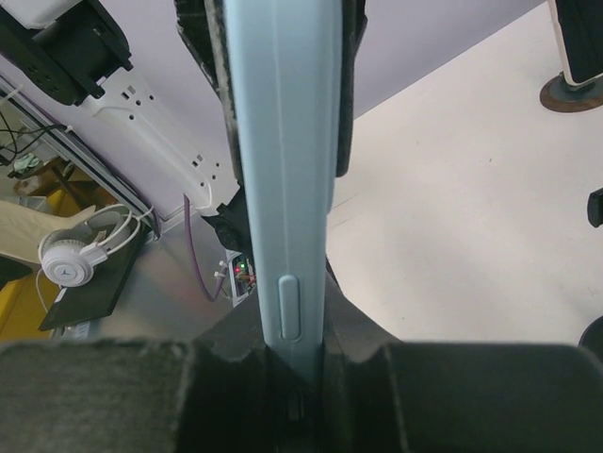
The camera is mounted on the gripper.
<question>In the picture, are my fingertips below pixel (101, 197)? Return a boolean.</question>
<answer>true</answer>
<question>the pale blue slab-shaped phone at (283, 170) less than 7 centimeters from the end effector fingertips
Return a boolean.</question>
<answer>false</answer>
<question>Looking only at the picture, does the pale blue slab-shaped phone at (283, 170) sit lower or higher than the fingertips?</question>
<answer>higher</answer>
